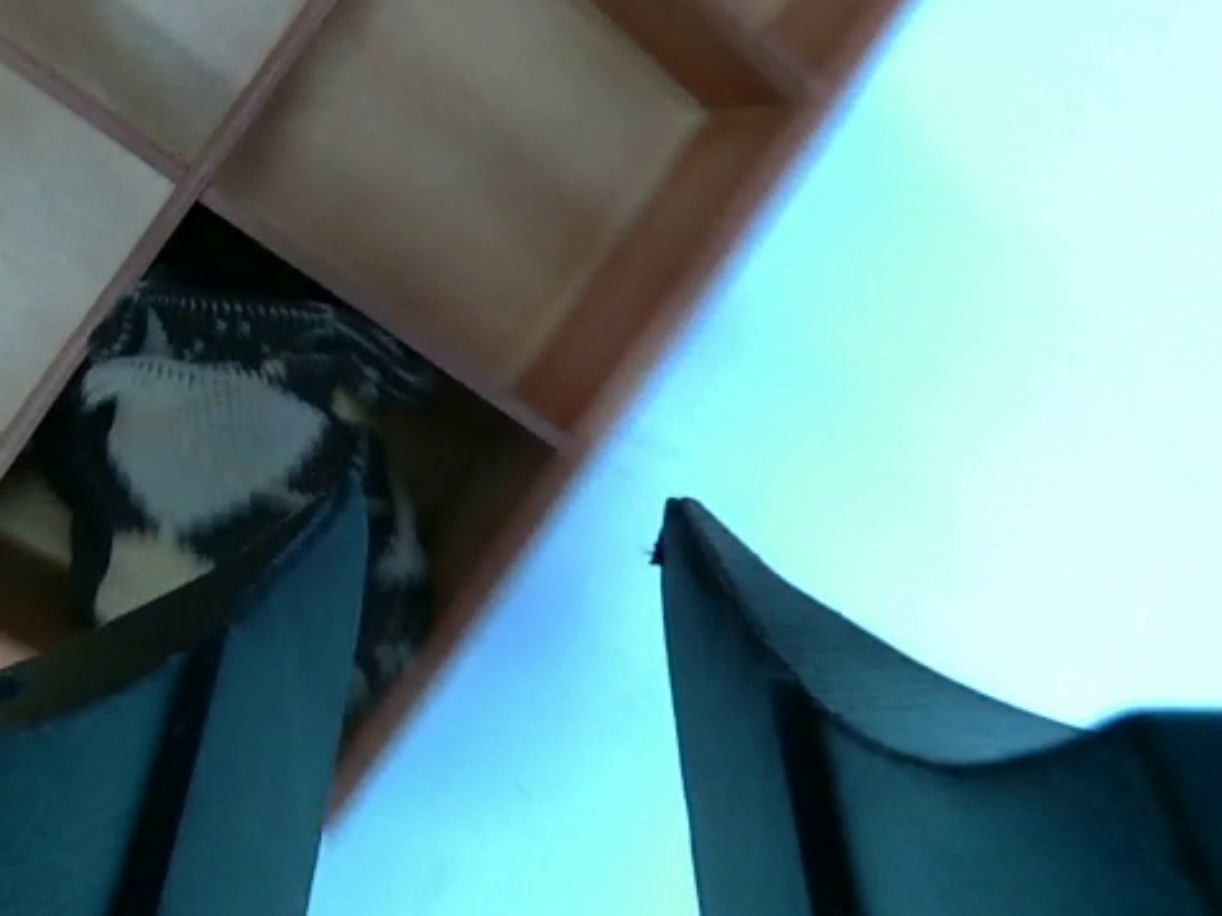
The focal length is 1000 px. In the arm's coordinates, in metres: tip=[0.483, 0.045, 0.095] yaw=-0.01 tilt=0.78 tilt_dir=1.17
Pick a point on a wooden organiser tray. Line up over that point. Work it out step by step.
Wooden organiser tray: pixel (491, 47)
Where the gripper would land: (406, 419)
Error right in the picture: about 0.022 m
Error up in the picture: about 0.081 m
Picture right, in the arm's axes = (cos(yaw), sin(yaw)) = (cos(-0.01), sin(-0.01)) = (1.000, -0.010)
Picture up, in the arm's axes = (-sin(yaw), cos(yaw)) = (0.010, 1.000)
Move = error right * picture right + error up * picture up = 0.022 * (1.000, -0.010) + 0.081 * (0.010, 1.000) = (0.023, 0.081) m
New position = tip + move = (0.483, 0.045) + (0.023, 0.081) = (0.506, 0.126) m
Length of the move = sqrt(0.023^2 + 0.081^2) = 0.084 m
Already lined up (within 0.02 m)? 0.084 >= 0.02, so no
